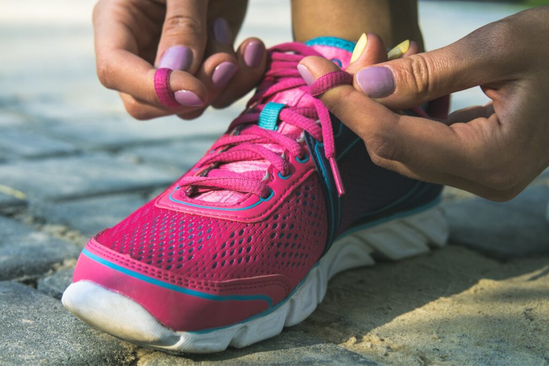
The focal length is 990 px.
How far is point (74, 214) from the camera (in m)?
0.65
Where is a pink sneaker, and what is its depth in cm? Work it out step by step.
Location: (254, 226)
Edges: (90, 322), (438, 111)
Span in the image = sqrt((438 - 90)^2 + (322 - 111)^2) = 407 px
Physical span ≈ 20.0 cm
Distance from the camera = focal length * physical span / span in the image = 990 * 20.0 / 407 = 48.6 cm
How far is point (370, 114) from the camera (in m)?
0.44
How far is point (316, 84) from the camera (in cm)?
44.8
